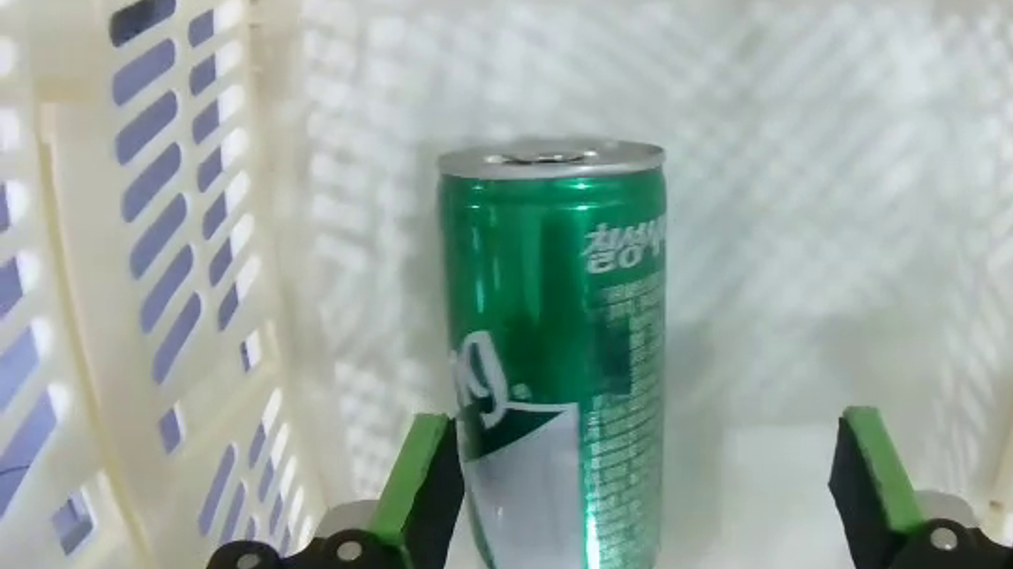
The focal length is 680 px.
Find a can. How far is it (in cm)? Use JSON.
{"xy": [553, 393], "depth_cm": 13.7}
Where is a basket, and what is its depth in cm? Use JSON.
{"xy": [152, 244], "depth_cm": 11.6}
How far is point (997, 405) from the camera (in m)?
0.196
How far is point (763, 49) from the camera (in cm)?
16.9
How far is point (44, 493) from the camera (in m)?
0.077
